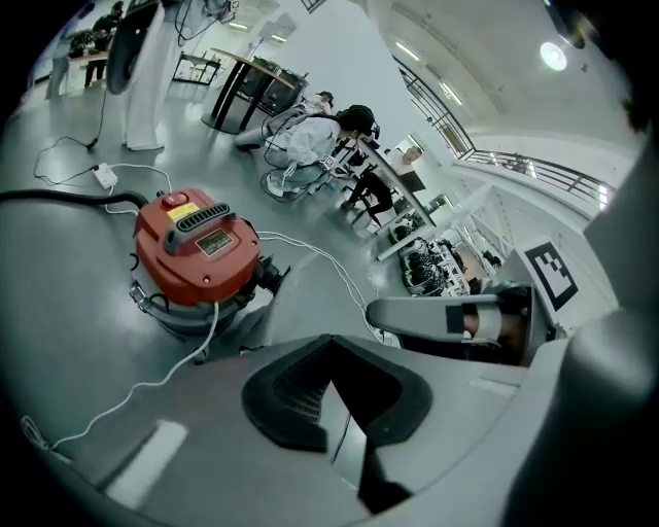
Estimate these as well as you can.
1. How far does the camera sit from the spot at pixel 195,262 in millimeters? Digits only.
201
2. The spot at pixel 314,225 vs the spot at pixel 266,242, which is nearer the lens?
spot at pixel 266,242
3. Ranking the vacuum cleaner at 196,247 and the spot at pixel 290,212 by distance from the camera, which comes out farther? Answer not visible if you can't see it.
spot at pixel 290,212
